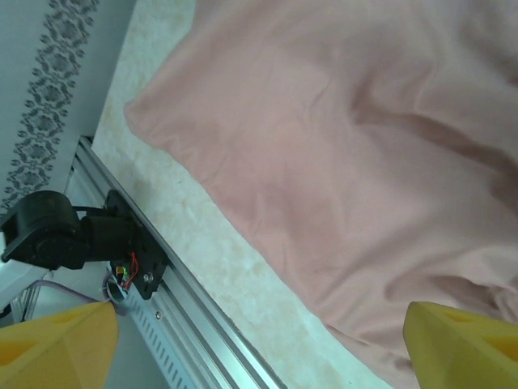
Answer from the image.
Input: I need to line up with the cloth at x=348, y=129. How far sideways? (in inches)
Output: right: 2.8 inches
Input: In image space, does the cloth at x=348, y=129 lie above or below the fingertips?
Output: above
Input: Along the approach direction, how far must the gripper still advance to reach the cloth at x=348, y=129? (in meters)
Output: 0.184 meters
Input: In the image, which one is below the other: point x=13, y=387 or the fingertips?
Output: point x=13, y=387
